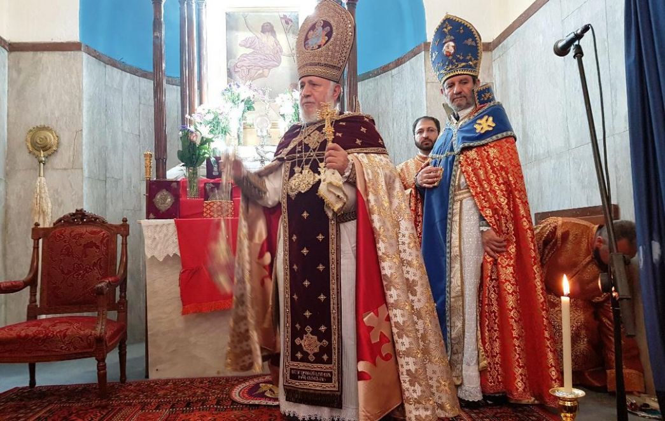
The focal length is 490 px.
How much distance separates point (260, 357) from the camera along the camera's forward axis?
9.46 feet

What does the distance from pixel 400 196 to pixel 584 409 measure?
186cm

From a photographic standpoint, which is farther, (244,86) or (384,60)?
(384,60)

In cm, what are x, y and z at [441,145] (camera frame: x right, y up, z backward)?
(80, 48, -364)

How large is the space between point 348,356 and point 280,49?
176 inches

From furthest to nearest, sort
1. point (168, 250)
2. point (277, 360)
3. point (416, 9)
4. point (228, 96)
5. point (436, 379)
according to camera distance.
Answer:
point (416, 9), point (228, 96), point (168, 250), point (277, 360), point (436, 379)

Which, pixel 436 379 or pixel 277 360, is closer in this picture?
pixel 436 379

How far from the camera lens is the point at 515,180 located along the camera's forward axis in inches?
129

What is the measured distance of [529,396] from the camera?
9.94 ft

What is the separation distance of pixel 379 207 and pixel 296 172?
0.54 metres

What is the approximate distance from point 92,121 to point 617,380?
5.53 meters

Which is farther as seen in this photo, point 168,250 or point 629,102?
point 168,250

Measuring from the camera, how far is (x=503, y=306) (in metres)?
3.13

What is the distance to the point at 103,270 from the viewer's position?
4086 millimetres

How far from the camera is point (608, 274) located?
7.27 ft

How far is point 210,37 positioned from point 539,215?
4.16 meters

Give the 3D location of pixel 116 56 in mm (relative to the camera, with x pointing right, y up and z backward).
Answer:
(-2669, 1902, -6102)

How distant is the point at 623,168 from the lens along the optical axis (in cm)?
352

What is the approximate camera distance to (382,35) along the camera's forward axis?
263 inches

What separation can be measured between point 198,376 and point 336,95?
2620 millimetres

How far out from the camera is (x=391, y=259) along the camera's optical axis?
2596mm

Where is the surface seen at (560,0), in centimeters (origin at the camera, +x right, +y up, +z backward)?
(197, 182, -427)

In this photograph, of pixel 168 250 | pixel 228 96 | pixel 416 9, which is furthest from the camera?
pixel 416 9
